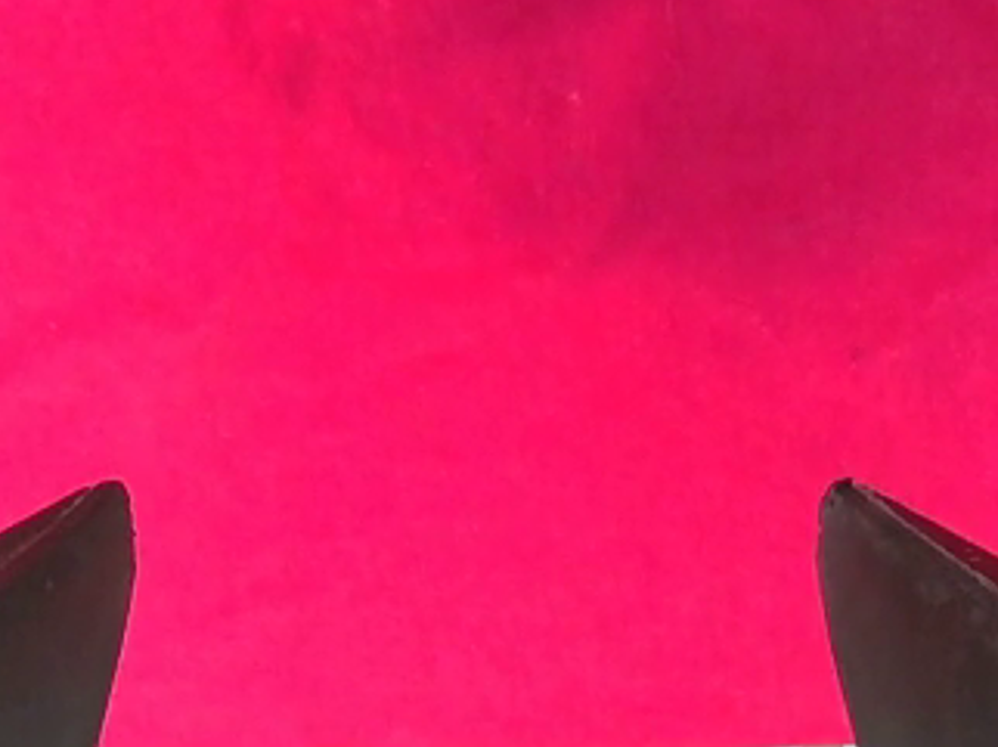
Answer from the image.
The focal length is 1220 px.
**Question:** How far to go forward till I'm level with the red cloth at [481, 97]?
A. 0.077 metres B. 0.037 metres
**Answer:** A

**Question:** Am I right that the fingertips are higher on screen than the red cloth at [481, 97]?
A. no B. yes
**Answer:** A

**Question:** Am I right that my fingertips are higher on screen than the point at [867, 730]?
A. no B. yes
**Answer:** B

